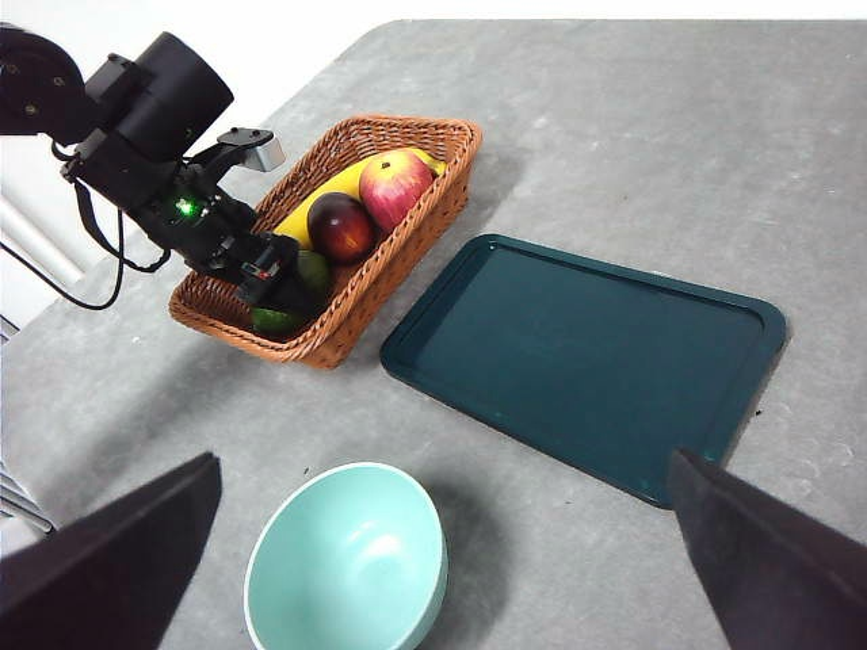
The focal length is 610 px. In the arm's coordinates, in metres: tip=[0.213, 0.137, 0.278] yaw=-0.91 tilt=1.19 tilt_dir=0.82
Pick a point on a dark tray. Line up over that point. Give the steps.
Dark tray: at (583, 352)
Where the gripper would land: below the image
Offset right in the image ≈ 0.018 m
Offset up in the image ≈ 0.233 m
Image right, in the arm's axes = (cos(yaw), sin(yaw)) = (cos(-0.91), sin(-0.91)) = (0.614, -0.790)
Image up, in the arm's axes = (-sin(yaw), cos(yaw)) = (0.790, 0.614)
Move = offset right · image right + offset up · image up = 0.018 · (0.614, -0.790) + 0.233 · (0.790, 0.614) = (0.195, 0.129) m
New position = tip + move = (0.213, 0.137) + (0.195, 0.129) = (0.408, 0.266) m
Distance to move = √(0.195² + 0.129²) = 0.234 m
Already lined up (within 0.02 m)? 0.234 ≥ 0.02, so no
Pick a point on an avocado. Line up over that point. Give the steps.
Avocado: at (313, 271)
Where the gripper would land: below the image
Offset right in the image ≈ -0.186 m
Offset up in the image ≈ 0.336 m
Image right, in the arm's axes = (cos(yaw), sin(yaw)) = (cos(-0.91), sin(-0.91)) = (0.614, -0.790)
Image up, in the arm's axes = (-sin(yaw), cos(yaw)) = (0.790, 0.614)
Move = offset right · image right + offset up · image up = -0.186 · (0.614, -0.790) + 0.336 · (0.790, 0.614) = (0.151, 0.353) m
New position = tip + move = (0.213, 0.137) + (0.151, 0.353) = (0.364, 0.490) m
Distance to move = √(0.151² + 0.353²) = 0.384 m
Already lined up (within 0.02 m)? 0.384 ≥ 0.02, so no
